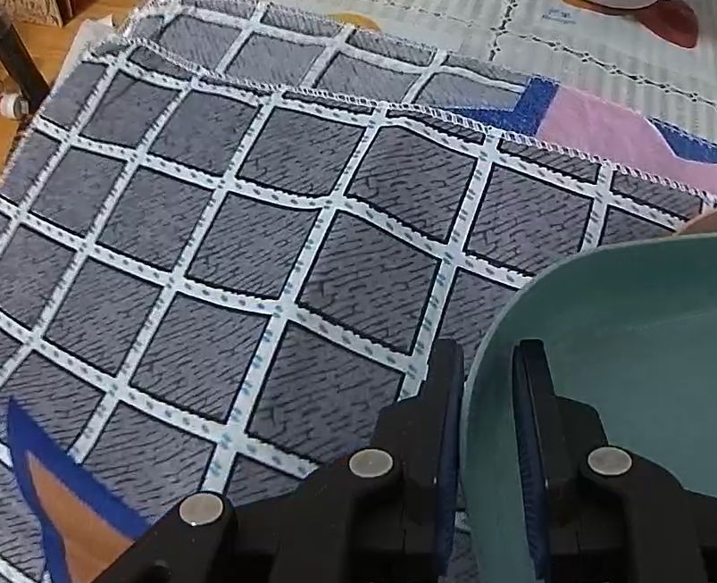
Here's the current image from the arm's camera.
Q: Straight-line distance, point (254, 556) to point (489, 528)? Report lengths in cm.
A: It comes to 5.7 centimetres.
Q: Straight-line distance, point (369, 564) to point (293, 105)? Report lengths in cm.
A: It comes to 16.7 centimetres.
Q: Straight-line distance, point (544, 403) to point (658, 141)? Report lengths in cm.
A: It comes to 14.6 centimetres.
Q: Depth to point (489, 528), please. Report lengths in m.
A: Roughly 0.110 metres from the viewpoint.
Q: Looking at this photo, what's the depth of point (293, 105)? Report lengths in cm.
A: Depth: 19.9 centimetres.
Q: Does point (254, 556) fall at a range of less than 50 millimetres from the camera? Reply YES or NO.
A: NO
